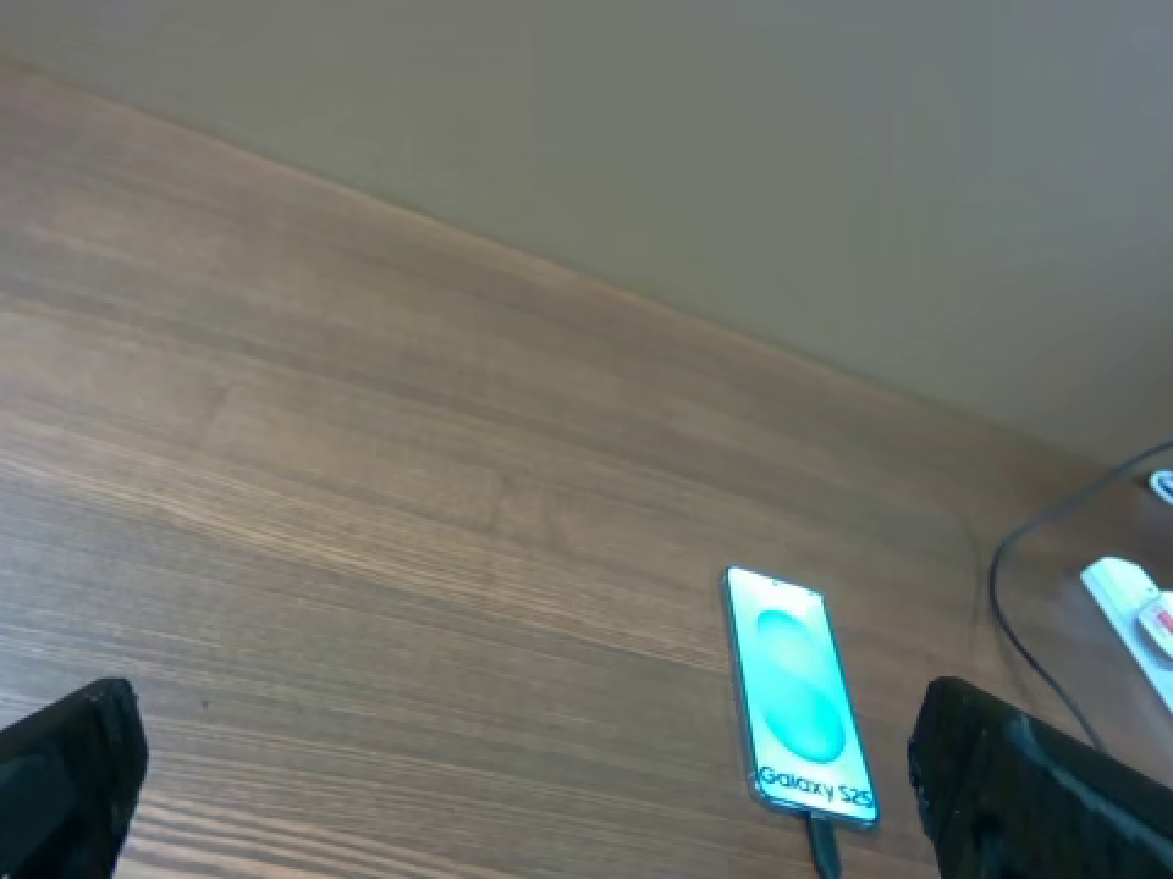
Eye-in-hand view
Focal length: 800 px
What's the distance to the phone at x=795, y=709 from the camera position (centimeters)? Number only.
41.8
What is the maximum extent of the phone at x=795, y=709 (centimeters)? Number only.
14.0
